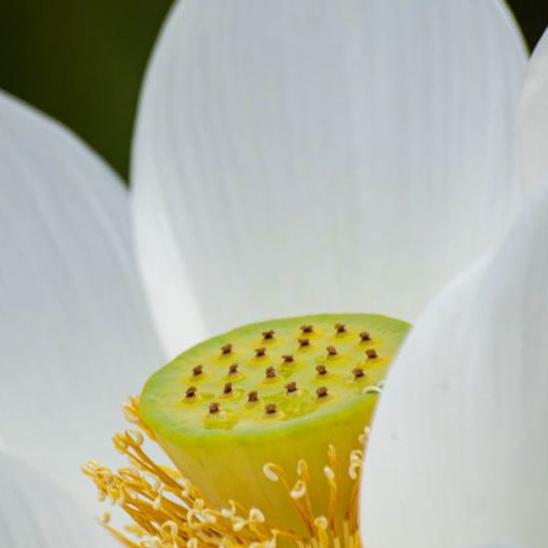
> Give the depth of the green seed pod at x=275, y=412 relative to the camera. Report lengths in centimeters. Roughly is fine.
Around 25 cm.
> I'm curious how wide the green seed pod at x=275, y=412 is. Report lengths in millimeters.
I'd estimate 31 mm.
